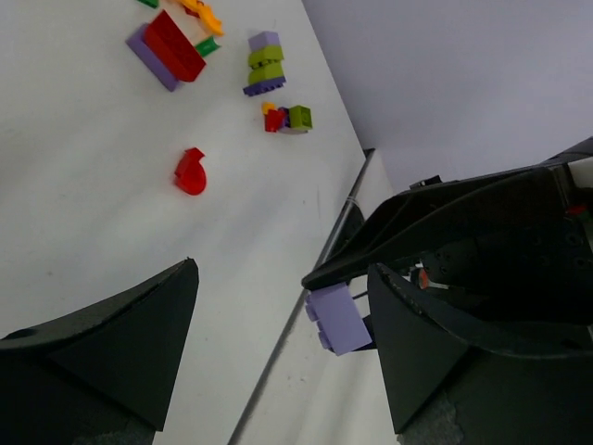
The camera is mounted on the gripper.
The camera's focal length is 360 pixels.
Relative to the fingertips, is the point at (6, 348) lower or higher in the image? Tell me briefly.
In the image, the point at (6, 348) appears lower than the fingertips.

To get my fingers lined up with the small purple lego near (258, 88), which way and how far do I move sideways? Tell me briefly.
Something like 4.9 centimetres left.

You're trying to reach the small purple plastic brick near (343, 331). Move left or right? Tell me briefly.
Hmm, right.

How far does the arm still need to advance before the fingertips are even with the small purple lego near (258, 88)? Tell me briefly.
36.6 centimetres or so.

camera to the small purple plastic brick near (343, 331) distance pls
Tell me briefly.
17.8 centimetres.

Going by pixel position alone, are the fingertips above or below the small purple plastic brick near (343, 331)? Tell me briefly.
The fingertips appear above the small purple plastic brick near (343, 331) in the image.

